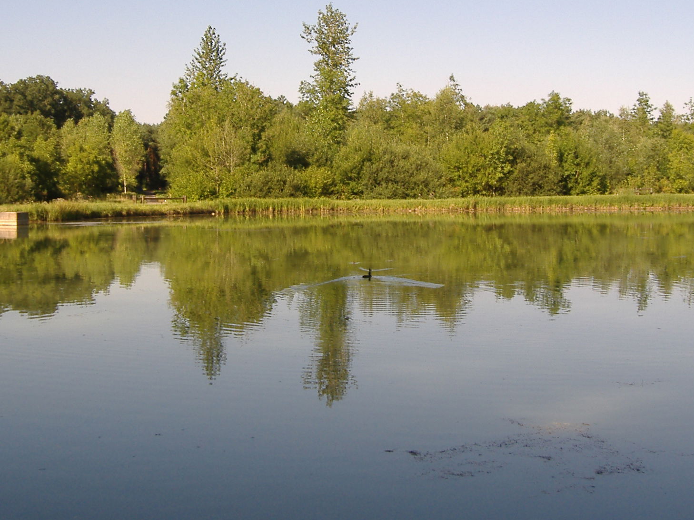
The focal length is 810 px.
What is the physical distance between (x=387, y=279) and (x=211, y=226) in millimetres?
26692

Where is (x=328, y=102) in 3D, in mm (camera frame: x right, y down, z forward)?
(-1685, -14535, 73453)

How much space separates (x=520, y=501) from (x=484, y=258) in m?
17.6

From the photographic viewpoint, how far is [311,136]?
66.8m

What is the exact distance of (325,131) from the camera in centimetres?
7122

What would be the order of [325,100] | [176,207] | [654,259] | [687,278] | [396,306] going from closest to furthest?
[396,306] < [687,278] < [654,259] < [176,207] < [325,100]

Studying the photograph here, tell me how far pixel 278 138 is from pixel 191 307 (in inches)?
1899

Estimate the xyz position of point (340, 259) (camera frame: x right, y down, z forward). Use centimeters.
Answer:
(-19, -3, 2340)

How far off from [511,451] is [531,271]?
530 inches

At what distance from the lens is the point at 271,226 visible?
137 ft

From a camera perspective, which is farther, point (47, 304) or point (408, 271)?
point (408, 271)

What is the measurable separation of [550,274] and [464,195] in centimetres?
4847

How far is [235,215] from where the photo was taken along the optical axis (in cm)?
5526

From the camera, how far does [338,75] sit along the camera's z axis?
2933 inches

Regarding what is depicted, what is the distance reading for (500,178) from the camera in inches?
2650

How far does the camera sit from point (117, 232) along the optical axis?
1541 inches

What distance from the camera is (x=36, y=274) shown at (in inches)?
821

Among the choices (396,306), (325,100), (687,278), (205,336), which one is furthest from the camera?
(325,100)

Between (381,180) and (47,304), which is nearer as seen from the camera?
(47,304)

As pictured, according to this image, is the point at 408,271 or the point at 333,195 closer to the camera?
the point at 408,271

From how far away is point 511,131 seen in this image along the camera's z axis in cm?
6930

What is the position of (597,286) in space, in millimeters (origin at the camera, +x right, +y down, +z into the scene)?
(5281, 548, 16993)

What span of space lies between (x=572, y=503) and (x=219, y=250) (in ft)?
73.7
